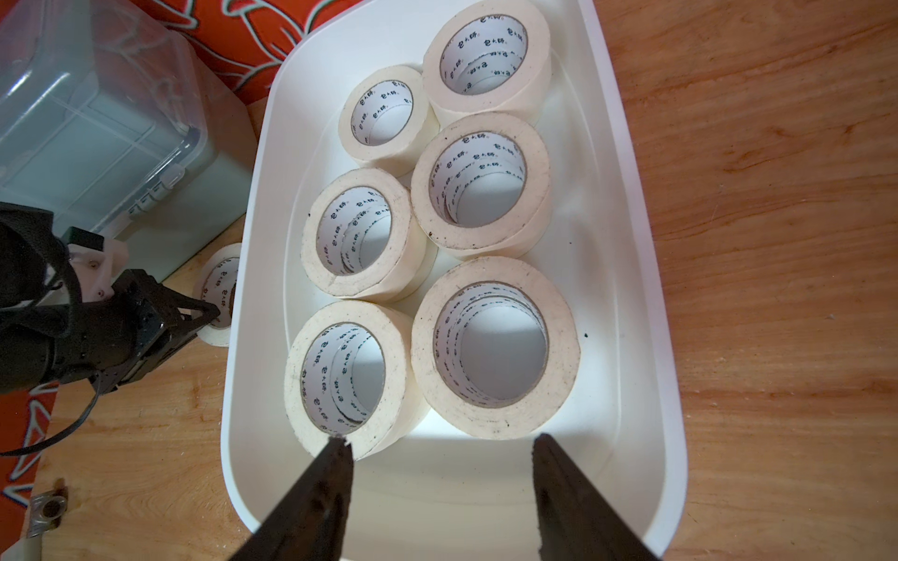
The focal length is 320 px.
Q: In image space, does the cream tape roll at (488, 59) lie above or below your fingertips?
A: Above
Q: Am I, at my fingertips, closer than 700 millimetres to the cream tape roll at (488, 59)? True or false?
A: True
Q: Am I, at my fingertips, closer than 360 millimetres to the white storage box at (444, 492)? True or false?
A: True
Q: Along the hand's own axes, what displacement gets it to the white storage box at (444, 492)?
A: Right by 2 millimetres, down by 191 millimetres, forward by 104 millimetres
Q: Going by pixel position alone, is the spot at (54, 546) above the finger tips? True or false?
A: False
